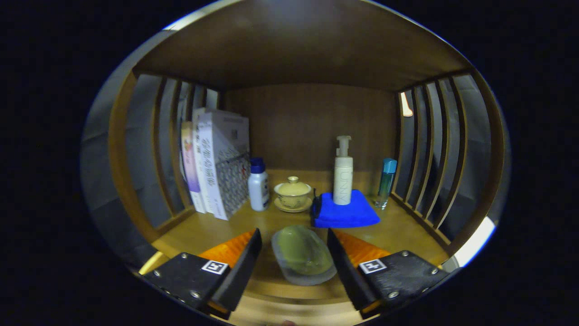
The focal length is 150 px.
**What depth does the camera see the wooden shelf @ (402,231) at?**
Around 0.214 m.

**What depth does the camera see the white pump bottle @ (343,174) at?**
Around 0.321 m.

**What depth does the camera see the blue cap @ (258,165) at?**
Around 0.308 m.

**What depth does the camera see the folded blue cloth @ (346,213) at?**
Around 0.286 m.

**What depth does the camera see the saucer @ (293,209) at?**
Around 0.320 m.

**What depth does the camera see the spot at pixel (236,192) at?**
Around 0.335 m.

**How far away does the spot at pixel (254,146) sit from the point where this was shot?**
Around 0.411 m.

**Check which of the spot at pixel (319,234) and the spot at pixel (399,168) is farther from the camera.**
The spot at pixel (399,168).

